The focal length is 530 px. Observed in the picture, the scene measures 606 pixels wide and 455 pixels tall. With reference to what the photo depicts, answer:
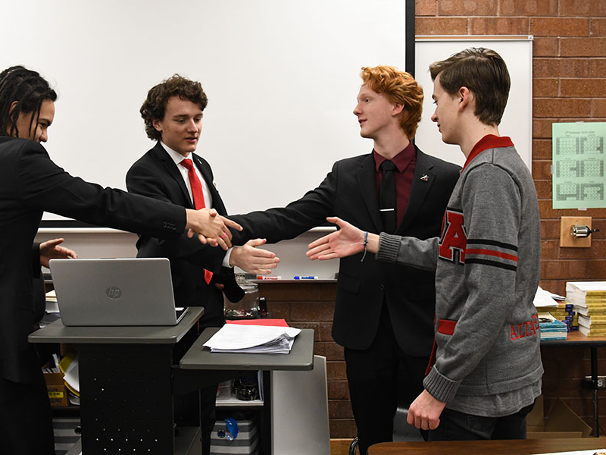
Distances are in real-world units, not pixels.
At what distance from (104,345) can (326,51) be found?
2005 mm

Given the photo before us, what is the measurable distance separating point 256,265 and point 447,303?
852 mm

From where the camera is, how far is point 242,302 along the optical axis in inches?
114

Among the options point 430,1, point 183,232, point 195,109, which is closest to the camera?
point 183,232

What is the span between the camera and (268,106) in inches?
113

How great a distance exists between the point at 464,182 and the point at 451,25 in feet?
6.13

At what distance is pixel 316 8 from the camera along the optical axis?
2816 mm

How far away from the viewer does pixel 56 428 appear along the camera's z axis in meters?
2.54

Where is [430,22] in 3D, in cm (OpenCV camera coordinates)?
(68, -110, 285)

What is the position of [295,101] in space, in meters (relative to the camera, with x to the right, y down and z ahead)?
(-0.04, -0.68, 2.86)

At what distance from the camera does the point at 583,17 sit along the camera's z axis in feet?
9.40

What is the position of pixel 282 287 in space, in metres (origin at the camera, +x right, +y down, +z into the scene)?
(-0.12, 0.33, 2.93)

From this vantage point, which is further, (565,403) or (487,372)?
(565,403)

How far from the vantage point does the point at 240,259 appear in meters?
2.00

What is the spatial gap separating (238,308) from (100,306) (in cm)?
149

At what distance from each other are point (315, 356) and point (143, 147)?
57.5 inches

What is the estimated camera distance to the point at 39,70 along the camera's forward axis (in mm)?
2878

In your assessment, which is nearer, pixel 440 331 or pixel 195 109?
pixel 440 331

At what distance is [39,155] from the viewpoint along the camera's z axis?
1.57 meters

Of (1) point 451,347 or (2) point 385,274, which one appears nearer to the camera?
(1) point 451,347

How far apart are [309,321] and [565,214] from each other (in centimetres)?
152

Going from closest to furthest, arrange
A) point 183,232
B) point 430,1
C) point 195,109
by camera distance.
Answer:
point 183,232, point 195,109, point 430,1

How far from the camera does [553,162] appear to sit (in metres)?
2.91
